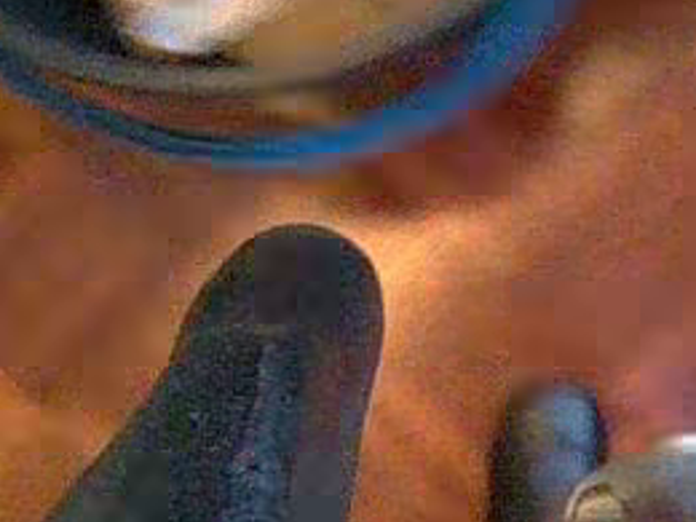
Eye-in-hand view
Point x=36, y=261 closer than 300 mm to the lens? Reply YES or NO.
NO

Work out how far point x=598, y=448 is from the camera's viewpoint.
627 mm

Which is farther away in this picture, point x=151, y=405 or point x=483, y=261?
point x=483, y=261

